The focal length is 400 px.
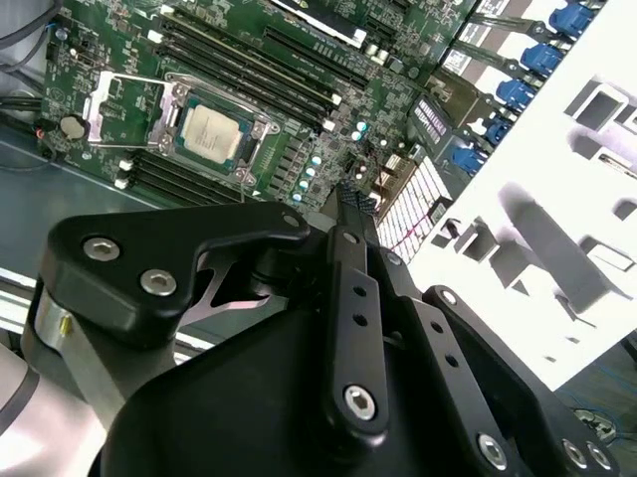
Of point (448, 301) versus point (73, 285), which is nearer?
point (73, 285)

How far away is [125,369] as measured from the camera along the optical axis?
0.216ft

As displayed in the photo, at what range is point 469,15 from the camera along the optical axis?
0.29 meters

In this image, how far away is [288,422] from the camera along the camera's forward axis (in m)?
0.06

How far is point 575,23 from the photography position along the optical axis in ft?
0.62

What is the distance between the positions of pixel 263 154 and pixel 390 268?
0.26m

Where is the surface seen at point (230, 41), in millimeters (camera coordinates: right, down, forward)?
(-67, -152, 305)

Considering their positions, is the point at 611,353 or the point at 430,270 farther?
the point at 611,353

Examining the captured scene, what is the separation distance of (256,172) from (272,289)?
0.883 feet

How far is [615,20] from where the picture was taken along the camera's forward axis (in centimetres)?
16.5

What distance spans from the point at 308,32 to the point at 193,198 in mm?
181

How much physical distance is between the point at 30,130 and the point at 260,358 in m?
0.41

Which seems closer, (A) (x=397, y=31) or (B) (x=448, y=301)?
(B) (x=448, y=301)

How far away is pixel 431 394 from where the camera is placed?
0.07 meters

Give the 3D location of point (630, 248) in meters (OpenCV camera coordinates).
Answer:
(0.329, 0.013, 0.409)

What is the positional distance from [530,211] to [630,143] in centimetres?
10.0

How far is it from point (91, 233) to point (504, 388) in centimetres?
9.8

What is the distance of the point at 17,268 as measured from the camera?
0.26 m

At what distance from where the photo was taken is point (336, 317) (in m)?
0.08

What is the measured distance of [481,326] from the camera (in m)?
0.11

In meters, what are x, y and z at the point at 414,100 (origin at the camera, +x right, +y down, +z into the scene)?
(0.081, -0.113, 0.327)

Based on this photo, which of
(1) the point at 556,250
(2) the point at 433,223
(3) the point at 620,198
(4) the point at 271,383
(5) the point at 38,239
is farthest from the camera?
(3) the point at 620,198

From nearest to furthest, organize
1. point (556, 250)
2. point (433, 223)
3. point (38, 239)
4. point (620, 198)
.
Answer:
1. point (433, 223)
2. point (38, 239)
3. point (556, 250)
4. point (620, 198)
